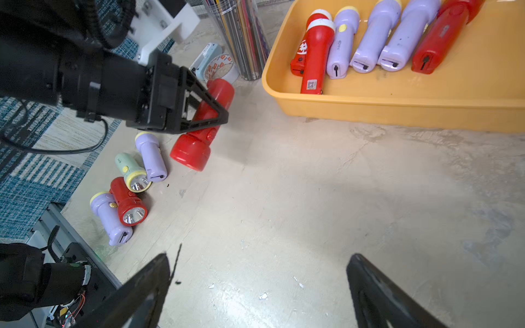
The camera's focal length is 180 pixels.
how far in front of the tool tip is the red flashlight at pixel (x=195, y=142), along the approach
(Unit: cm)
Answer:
It's 15.7 centimeters.
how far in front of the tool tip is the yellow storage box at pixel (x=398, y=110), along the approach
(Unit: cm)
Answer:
It's 17.0 centimeters.
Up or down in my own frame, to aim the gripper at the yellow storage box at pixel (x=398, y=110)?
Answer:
It's up.
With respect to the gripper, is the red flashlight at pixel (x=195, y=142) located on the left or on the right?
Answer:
The red flashlight at pixel (x=195, y=142)? left.
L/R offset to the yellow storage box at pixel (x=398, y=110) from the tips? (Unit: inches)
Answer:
Around 6.7 inches right.
